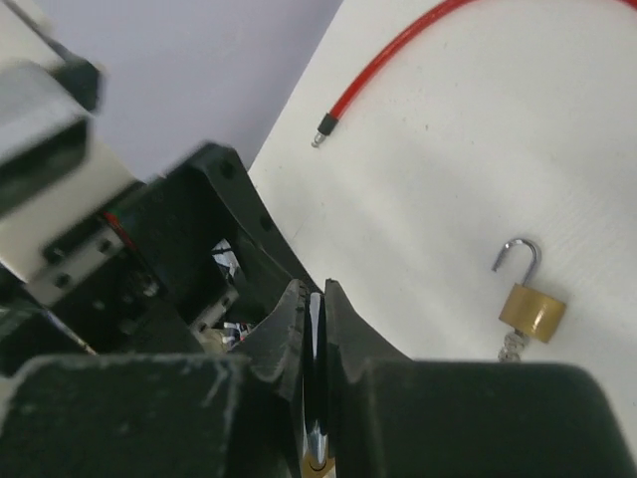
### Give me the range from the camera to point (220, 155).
It's roughly 17.7 cm from the lens.

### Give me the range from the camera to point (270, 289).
It's roughly 20.5 cm from the lens.

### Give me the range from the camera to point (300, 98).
It's roughly 60.0 cm from the lens.

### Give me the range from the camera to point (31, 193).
It's roughly 14.3 cm from the lens.

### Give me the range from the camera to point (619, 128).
It's roughly 26.7 cm from the lens.

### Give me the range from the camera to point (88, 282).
It's roughly 16.1 cm from the lens.

